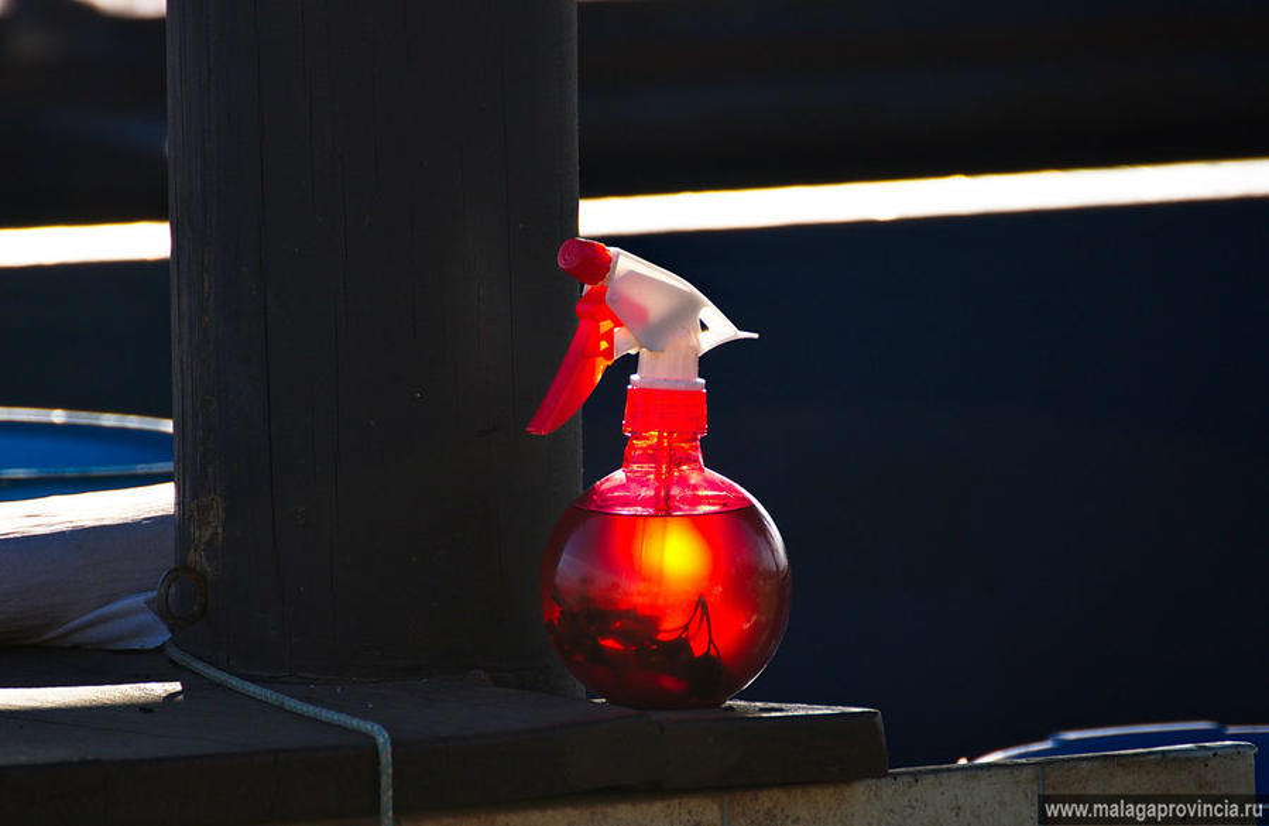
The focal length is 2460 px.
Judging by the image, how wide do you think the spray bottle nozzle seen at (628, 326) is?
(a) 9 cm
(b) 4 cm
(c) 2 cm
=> a
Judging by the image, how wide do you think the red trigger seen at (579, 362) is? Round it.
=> 2 cm.
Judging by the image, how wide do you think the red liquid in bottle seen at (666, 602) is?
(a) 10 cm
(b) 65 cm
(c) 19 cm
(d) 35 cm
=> a
